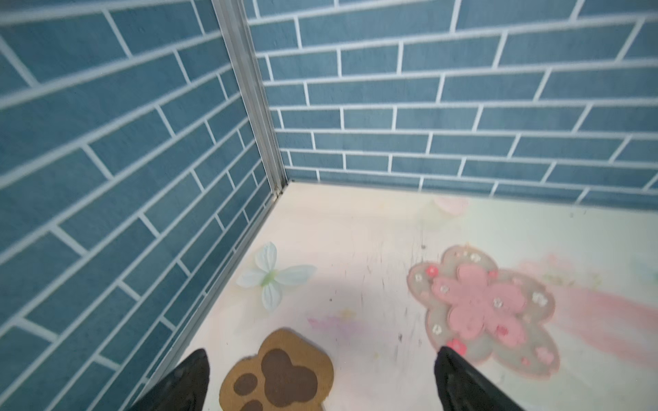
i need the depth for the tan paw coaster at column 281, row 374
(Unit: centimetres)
24.9 centimeters

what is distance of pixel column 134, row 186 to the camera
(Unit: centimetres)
27.4 centimeters

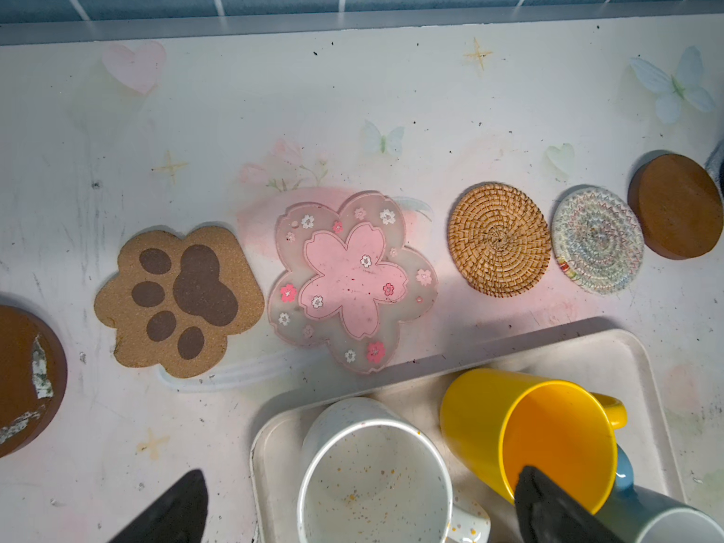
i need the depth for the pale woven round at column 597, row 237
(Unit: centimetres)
32.9 centimeters

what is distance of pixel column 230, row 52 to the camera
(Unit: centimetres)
30.8 centimeters

